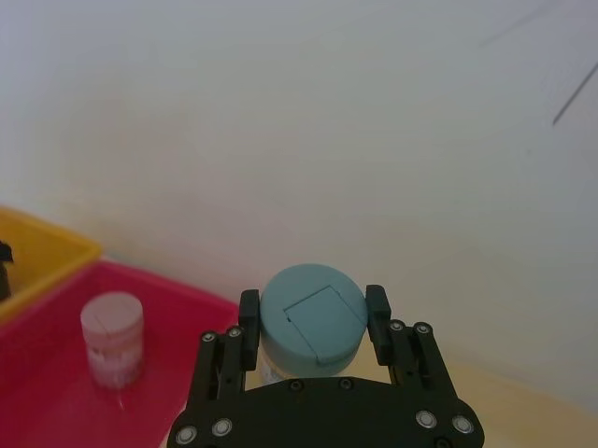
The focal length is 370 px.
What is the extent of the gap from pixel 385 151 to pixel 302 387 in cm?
26.1

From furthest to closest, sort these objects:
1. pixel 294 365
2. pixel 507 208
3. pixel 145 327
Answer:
pixel 145 327 → pixel 507 208 → pixel 294 365

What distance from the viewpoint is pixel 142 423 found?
322 millimetres

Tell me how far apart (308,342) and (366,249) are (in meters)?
0.24

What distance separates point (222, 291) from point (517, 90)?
0.38 m

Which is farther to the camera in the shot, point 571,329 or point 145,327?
point 145,327

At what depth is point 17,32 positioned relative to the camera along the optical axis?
0.40m

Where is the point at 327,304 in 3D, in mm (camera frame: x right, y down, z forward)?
(12, 35, 161)

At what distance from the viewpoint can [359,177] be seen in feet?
1.16

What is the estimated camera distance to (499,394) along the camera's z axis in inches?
13.66

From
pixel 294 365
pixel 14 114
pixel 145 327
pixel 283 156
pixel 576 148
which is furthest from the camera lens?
pixel 14 114

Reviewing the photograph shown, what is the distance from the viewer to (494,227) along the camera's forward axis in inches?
13.01

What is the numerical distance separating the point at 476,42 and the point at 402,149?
0.10 m

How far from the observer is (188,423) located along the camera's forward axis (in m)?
0.10

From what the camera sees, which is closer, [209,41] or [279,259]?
[209,41]

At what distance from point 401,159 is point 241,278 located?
0.24 meters

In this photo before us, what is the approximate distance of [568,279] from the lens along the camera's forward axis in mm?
327

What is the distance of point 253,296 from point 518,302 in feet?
0.99

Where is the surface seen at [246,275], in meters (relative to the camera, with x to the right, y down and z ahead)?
(-0.066, 0.063, 0.447)

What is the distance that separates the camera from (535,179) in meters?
0.30

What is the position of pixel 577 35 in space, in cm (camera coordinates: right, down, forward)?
(19.1, -13.1, 25.1)

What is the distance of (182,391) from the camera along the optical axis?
0.35 metres

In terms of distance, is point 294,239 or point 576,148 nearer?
point 576,148
